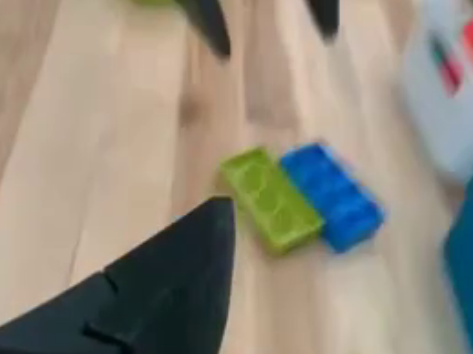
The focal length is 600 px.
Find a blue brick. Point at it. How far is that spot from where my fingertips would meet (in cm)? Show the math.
Where the fingertips would meet: at (362, 223), depth ≈ 10.9 cm
Blue brick: at (346, 205), depth ≈ 33.8 cm
Forward = object depth − fingertip depth = 33.8 − 10.9 = 22.9 cm
Right of the fingertips ≈ 1.3 cm
Down from the fingertips ≈ 2.9 cm
Distance = √(forward² + right² + down²) = √(22.9² + 1.3² + 2.9²) = 23.1 cm
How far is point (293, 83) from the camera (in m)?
0.43
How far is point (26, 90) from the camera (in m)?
0.35
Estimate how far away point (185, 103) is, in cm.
38.6
